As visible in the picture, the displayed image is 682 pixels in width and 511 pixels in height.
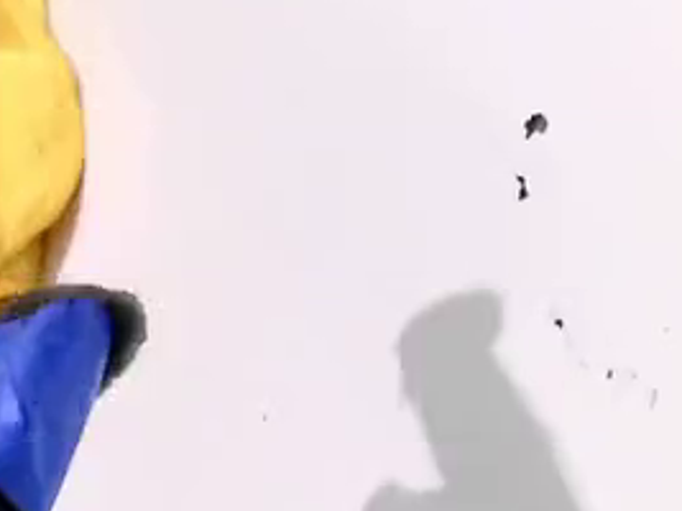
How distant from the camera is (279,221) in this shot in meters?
0.19

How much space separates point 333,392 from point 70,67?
0.13 metres

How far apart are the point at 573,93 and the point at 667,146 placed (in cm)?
1.6

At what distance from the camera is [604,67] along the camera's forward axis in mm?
140

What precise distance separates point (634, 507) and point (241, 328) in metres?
0.08

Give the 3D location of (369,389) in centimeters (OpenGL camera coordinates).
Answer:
(0.4, -1.9, -16.4)

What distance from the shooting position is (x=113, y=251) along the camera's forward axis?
0.23m

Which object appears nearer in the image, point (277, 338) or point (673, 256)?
point (673, 256)

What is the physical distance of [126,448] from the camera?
215mm

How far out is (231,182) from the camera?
0.20 meters

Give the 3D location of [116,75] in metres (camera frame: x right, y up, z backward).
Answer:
(-0.049, 0.040, -0.249)

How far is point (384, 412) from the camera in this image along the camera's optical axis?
0.16 metres

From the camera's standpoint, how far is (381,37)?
17.5cm

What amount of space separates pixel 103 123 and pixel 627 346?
150mm

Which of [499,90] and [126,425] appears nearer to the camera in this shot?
[499,90]

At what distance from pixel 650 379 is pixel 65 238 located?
0.16 metres

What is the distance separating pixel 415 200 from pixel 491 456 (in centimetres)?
3.7

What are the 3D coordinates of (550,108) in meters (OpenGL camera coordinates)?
(0.025, 0.018, -0.146)

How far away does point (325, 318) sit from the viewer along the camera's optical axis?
6.85 inches

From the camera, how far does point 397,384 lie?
6.28 inches
